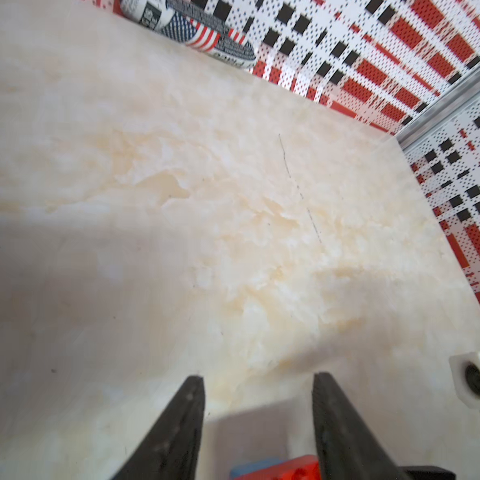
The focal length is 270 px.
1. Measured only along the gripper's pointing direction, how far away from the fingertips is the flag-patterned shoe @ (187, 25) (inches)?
12.1 inches.
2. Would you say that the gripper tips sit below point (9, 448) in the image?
No.
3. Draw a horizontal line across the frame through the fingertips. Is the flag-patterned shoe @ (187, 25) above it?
Yes.
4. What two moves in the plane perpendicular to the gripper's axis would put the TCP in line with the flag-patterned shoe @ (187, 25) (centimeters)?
Shift 7.7 centimeters to the left and 14.3 centimeters up.
